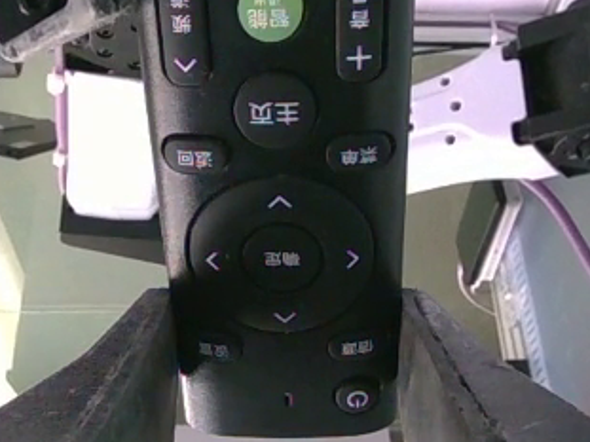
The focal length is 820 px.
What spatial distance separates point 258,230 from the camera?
0.123 meters

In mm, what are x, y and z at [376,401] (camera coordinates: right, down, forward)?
(14, 30, 138)

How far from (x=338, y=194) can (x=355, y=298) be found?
1.9 cm

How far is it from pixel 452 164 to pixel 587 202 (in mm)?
320

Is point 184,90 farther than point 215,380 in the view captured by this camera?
No

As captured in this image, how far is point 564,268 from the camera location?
763 mm

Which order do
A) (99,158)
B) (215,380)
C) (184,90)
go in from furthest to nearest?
(99,158), (215,380), (184,90)

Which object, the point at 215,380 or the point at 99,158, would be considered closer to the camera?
the point at 215,380

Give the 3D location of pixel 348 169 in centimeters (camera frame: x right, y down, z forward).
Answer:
(0.8, -0.8, 12.0)

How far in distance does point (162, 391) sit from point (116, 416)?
0.057 feet

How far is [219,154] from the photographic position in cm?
11.8

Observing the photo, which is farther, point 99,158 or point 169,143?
point 99,158

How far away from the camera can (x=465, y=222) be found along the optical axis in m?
0.988

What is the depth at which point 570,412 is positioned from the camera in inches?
3.39

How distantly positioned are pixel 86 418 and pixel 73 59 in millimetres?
273

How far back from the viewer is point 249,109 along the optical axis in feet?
0.377

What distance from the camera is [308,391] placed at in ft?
0.451

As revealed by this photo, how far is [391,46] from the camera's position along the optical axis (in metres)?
0.112

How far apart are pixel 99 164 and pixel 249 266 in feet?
1.051

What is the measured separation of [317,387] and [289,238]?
0.029 m

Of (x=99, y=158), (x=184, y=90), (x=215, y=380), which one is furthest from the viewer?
(x=99, y=158)

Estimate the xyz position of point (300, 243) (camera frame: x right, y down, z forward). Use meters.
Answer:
(0.001, 0.003, 0.124)

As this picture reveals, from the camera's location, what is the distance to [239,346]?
134 millimetres
